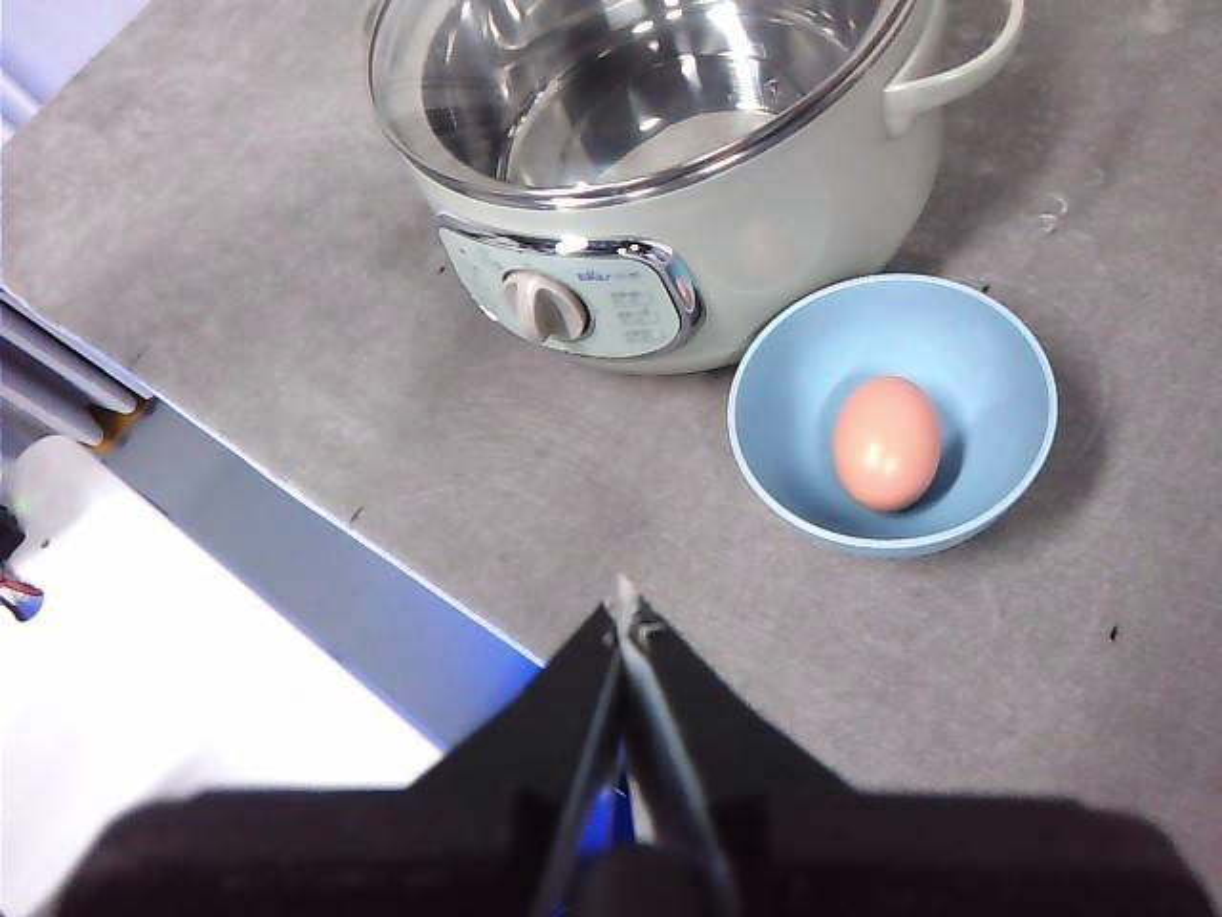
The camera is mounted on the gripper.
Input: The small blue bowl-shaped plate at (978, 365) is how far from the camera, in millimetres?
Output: 354 millimetres
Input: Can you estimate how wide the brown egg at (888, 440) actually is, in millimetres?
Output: 41 millimetres
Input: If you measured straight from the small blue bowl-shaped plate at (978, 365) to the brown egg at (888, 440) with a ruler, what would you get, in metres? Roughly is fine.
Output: 0.05 metres
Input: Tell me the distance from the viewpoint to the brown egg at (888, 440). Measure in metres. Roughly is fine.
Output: 0.34 metres
